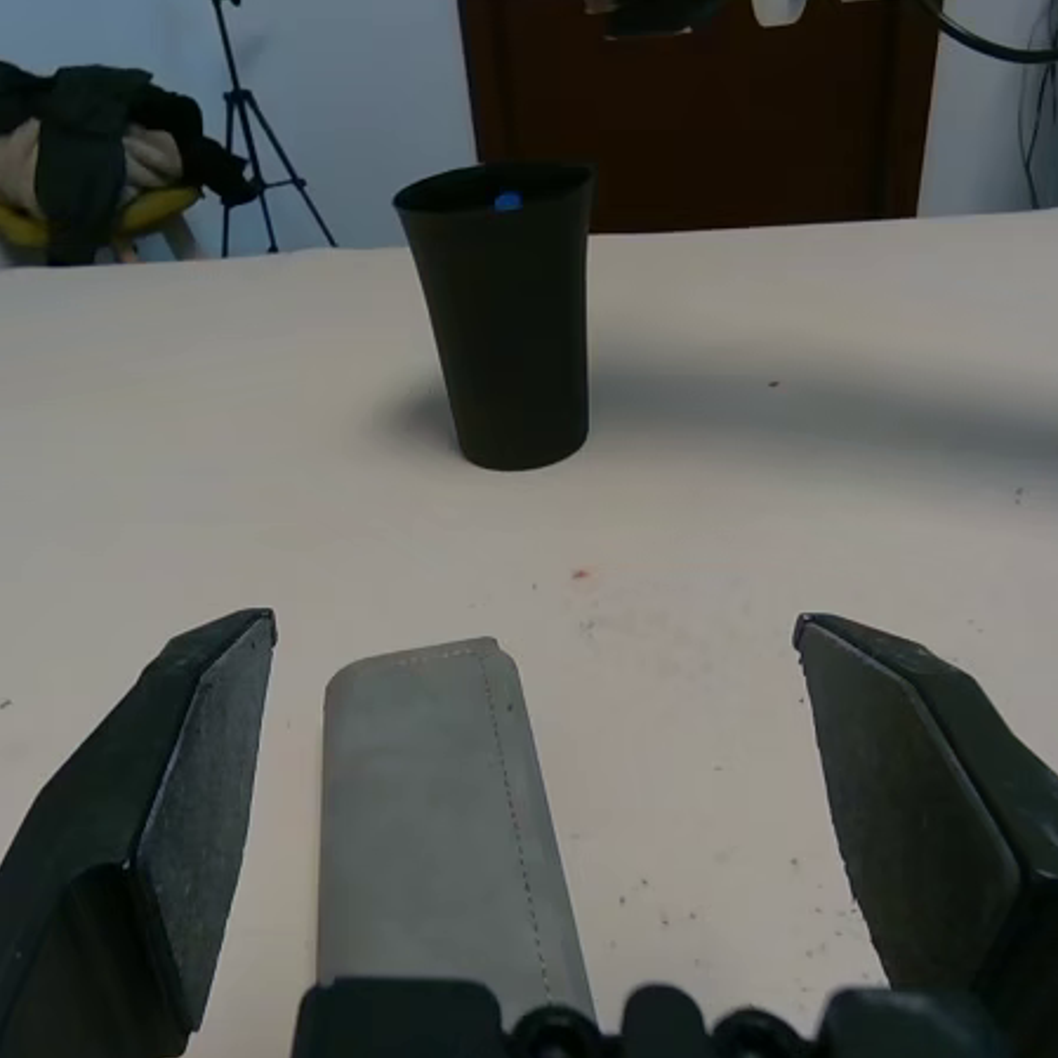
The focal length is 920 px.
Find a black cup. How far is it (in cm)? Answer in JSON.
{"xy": [498, 232], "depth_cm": 34.3}
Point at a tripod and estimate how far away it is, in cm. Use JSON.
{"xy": [241, 102], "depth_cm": 209.0}
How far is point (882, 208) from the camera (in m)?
1.780
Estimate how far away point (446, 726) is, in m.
0.251
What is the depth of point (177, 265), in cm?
79.1
